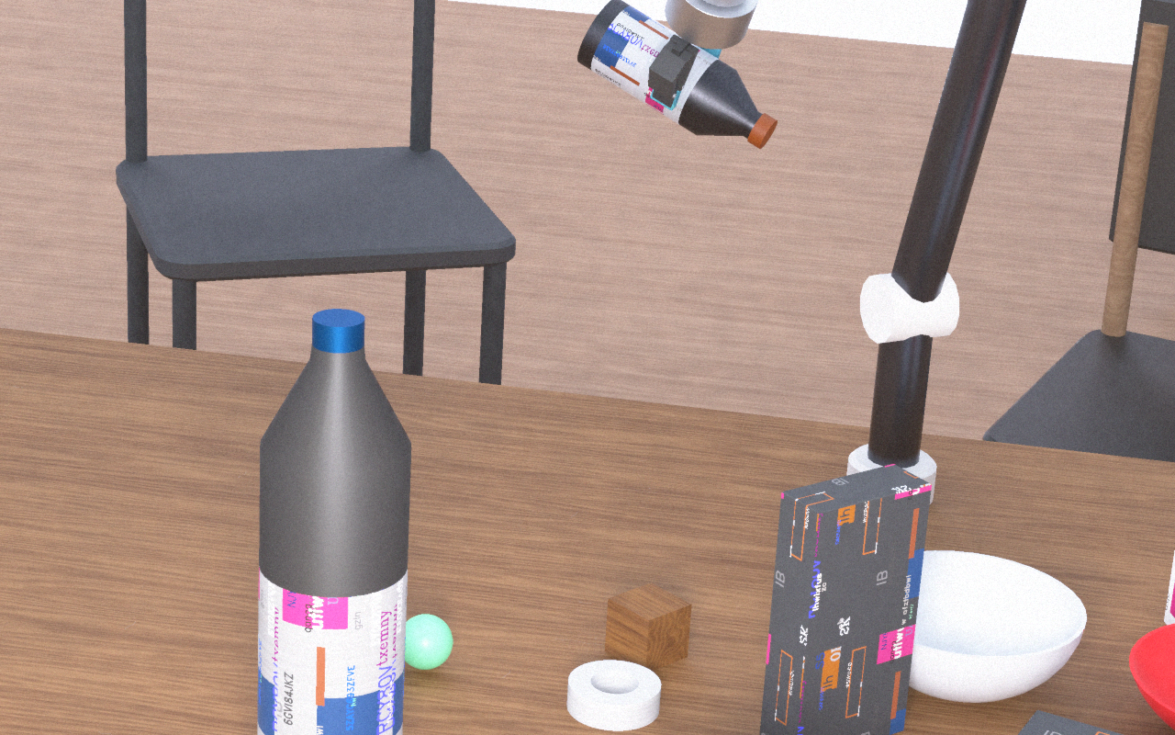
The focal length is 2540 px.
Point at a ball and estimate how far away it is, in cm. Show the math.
Location: (427, 641)
Edges: (428, 615), (428, 669)
Span in the image = 669 - 615 = 54 px
Actual span ~ 3.6 cm
Distance from the camera = focal length * actual span / span in the image = 2540 * 3.6 / 54 = 169.3 cm
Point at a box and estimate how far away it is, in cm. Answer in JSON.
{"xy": [845, 604], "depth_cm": 160.0}
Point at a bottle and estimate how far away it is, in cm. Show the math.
Location: (705, 89)
Edges: (590, 25), (770, 135)
Span in the image = sqrt((770 - 590)**2 + (135 - 25)**2) = 211 px
Actual span ~ 19.0 cm
Distance from the camera = focal length * actual span / span in the image = 2540 * 19.0 / 211 = 228.7 cm
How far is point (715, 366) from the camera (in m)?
4.00
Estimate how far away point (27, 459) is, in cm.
200.1
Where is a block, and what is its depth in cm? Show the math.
Location: (648, 627)
Edges: (607, 623), (688, 629)
Span in the image = sqrt((688 - 607)**2 + (629 - 623)**2) = 81 px
Actual span ~ 5.6 cm
Distance from the camera = focal length * actual span / span in the image = 2540 * 5.6 / 81 = 175.6 cm
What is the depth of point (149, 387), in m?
2.15
